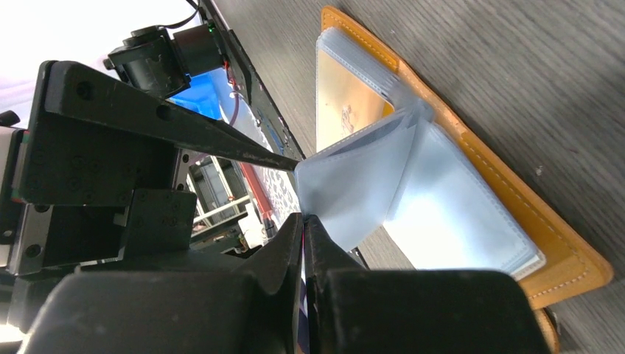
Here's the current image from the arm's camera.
Is pixel (x=342, y=241) less than 10 inches out from the lens? Answer yes or no. -> yes
What distance is there between pixel (x=71, y=148) and pixel (x=553, y=92)? A rough figure will do. Don't use digits. -> seven inches
I'm wondering how far pixel (x=330, y=213) is from pixel (x=101, y=75). A rough figure will do. Don't use digits. -> four inches
Under 5 inches from the camera, pixel (x=553, y=92)? Answer yes or no. -> yes
